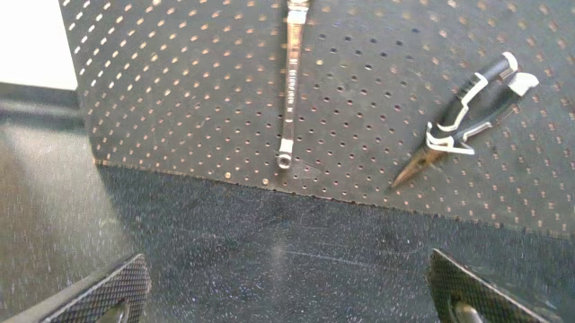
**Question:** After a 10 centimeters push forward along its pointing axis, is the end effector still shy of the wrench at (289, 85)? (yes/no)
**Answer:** Yes

